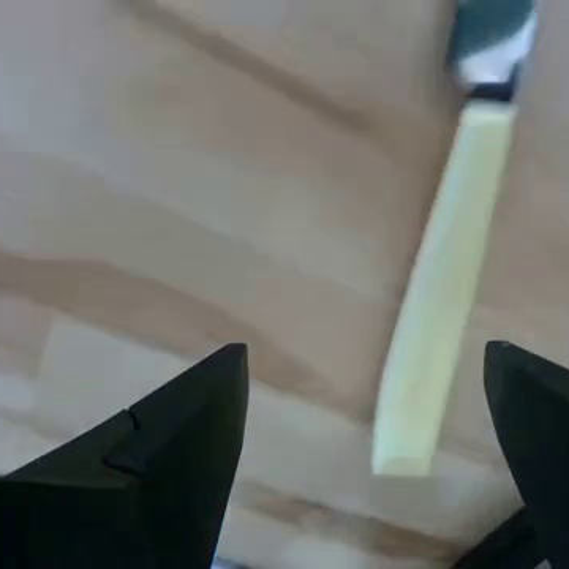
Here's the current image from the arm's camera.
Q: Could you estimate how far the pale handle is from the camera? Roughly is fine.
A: around 14 centimeters
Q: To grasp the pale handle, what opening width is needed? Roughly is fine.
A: around 2 centimeters
